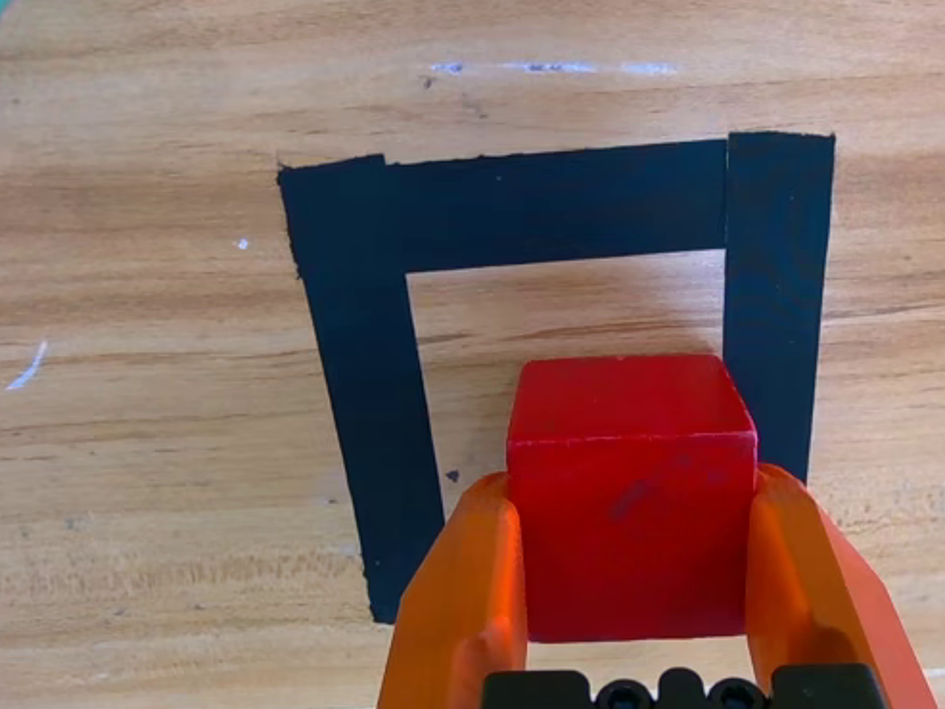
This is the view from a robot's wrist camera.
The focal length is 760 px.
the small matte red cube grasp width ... 1.5 inches
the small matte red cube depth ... 4.7 inches
